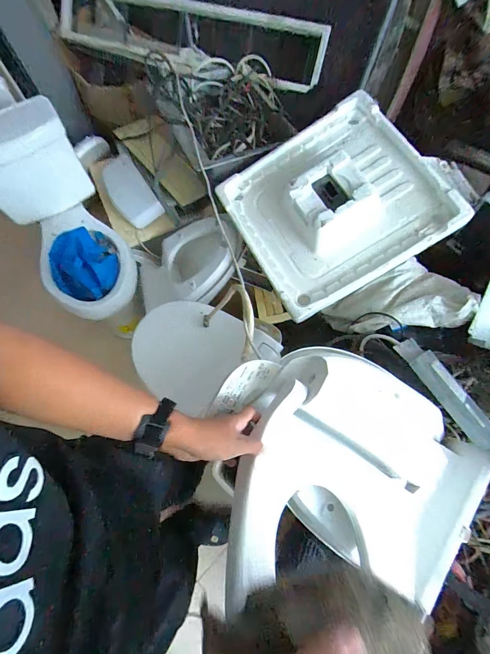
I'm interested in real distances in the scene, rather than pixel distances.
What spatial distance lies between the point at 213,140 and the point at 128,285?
2.536ft

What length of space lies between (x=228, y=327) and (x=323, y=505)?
618mm

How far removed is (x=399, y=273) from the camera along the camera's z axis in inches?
42.14

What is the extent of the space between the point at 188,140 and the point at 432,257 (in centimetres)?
114.9

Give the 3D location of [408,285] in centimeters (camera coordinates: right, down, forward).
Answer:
(55.2, -14.1, 105.5)

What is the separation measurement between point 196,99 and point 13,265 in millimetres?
1091

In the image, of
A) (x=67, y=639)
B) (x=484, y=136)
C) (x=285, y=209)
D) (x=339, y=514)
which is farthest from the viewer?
(x=484, y=136)

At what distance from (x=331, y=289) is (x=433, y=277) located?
36.8cm

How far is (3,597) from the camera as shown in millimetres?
219

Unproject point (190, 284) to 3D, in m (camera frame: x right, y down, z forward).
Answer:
(-0.221, -0.172, 1.261)

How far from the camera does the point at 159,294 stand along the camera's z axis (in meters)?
1.571

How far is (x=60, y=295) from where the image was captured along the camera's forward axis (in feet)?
4.245

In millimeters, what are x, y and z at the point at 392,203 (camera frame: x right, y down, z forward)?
(487, -408, 1032)

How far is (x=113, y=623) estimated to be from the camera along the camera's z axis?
0.938 feet

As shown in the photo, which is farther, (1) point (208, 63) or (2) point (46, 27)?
(2) point (46, 27)

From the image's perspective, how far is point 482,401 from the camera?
3.008 ft

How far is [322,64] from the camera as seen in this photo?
1315mm

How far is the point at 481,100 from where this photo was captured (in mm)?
1485

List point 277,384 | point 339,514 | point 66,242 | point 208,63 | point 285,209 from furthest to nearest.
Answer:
point 208,63 > point 66,242 > point 285,209 > point 339,514 > point 277,384

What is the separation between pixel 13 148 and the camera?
1.254m

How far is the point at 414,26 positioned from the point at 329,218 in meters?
0.846

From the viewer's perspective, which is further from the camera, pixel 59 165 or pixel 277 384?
pixel 59 165

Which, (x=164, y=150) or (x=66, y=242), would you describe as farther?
(x=164, y=150)
